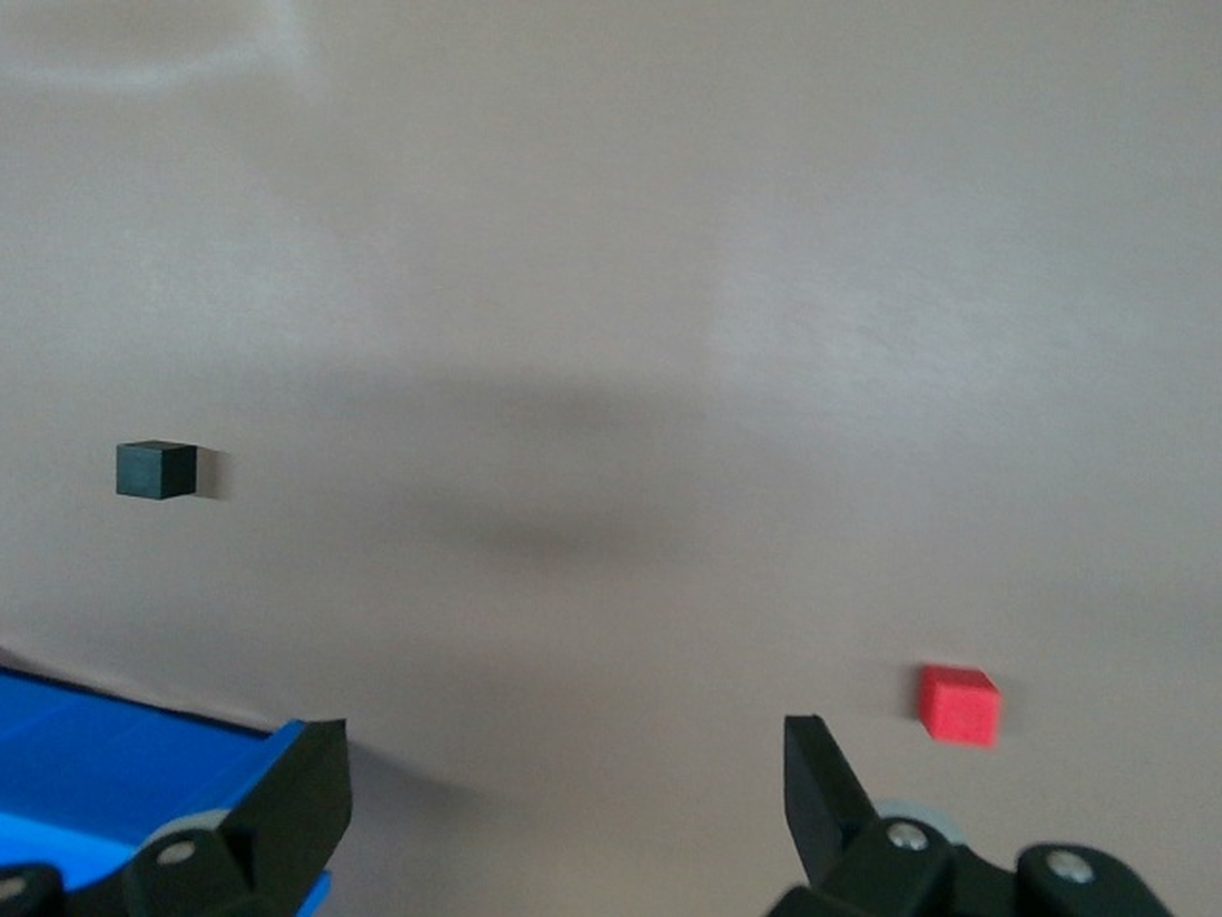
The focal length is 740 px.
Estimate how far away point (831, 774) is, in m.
0.12
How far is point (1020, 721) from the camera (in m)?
0.46
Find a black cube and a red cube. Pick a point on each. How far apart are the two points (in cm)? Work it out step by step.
Black cube: pixel (155, 469), depth ~ 49.5 cm
Red cube: pixel (961, 702), depth ~ 43.3 cm
Offset in the image plane ~ 53.2 cm
Depth offset = 49.5 - 43.3 = 6.2 cm
Straight-line distance = sqrt(offset in the image plane**2 + depth offset**2) = sqrt(53.2**2 + 6.2**2) = 53.6 cm
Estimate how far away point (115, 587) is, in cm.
55.6
